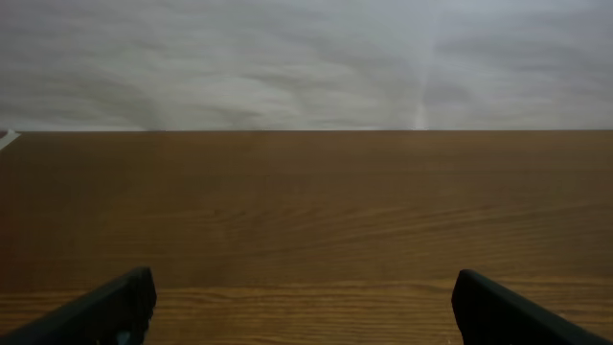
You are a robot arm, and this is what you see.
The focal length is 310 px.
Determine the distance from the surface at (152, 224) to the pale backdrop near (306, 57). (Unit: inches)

15.3 in

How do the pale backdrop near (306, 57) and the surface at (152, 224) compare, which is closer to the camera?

The surface at (152, 224)

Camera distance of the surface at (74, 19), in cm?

53.1 cm

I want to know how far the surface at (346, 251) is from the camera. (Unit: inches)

13.7 in

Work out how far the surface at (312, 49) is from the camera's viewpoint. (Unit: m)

0.567 m

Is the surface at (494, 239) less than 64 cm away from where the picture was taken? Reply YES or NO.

YES

